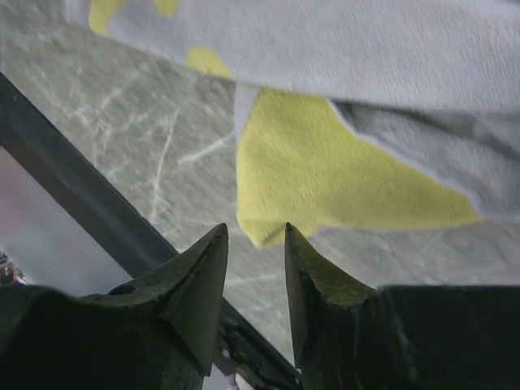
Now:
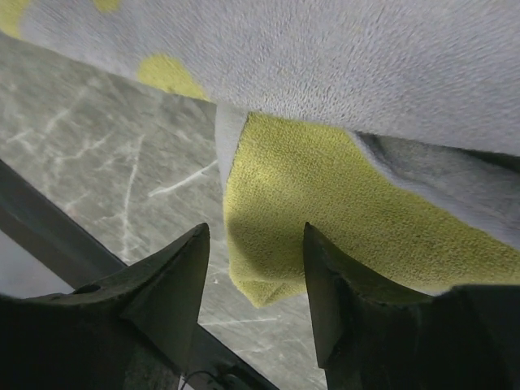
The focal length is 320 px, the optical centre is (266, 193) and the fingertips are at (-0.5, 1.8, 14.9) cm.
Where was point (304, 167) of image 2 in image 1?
[298, 132]
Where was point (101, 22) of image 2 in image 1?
[162, 23]
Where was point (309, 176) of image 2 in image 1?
[302, 139]
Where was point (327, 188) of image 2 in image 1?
[316, 148]
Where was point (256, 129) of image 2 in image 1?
[264, 101]
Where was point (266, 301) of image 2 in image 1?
[265, 242]
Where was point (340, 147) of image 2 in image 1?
[327, 116]
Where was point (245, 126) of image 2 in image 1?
[256, 98]
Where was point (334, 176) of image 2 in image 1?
[321, 139]
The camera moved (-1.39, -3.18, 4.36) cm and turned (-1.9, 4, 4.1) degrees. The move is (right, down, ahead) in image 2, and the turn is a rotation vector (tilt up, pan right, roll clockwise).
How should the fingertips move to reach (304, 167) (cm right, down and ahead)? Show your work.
In image 1: (298, 132)
Lens distortion: small
Without the rotation = (298, 132) rotated by (1.9, -4, -4.1) degrees = (271, 120)
Shift in y = 120 - 167 = -47 px
Pixels from centre = 120 - 193 = -73 px
Depth = (focal length * move down - pixels from centre * move ahead) / shift = (320 * (-3.18) - (-73) * 4.36) / (-47) = (-1017.6 - (-318.28)) / (-47) = -699.32 / (-47) = 14.9 cm
Right of the camera = (x - centre x) * depth / focal length = (304 - 266) * 14.9 / 320 = 1.8 cm
Down from the camera = (y - centre y) * depth / focal length = (167 - 193) * 14.9 / 320 = -1.2 cm
Offset = (right, down, depth) - fingertips = (1.8, -1.2, 14.9) - (-0.5, 1.8, 14.9) = (2.3, -3.0, 0.0) cm
Between the fingers? no
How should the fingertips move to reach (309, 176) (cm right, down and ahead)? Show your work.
In image 1: (302, 139)
Lens distortion: small
Without the rotation = (302, 139) rotated by (1.9, -4, -4.1) degrees = (275, 127)
Shift in y = 127 - 176 = -49 px
Pixels from centre = 127 - 193 = -66 px
Depth = (focal length * move down - pixels from centre * move ahead) / shift = (320 * (-3.18) - (-66) * 4.36) / (-49) = (-1017.6 - (-287.76)) / (-49) = -729.84 / (-49) = 14.9 cm
Right of the camera = (x - centre x) * depth / focal length = (309 - 266) * 14.9 / 320 = 2.0 cm
Down from the camera = (y - centre y) * depth / focal length = (176 - 193) * 14.9 / 320 = -0.8 cm
Offset = (right, down, depth) - fingertips = (2.0, -0.8, 14.9) - (-0.5, 1.8, 14.9) = (2.5, -2.6, 0.0) cm
Between the fingers? no
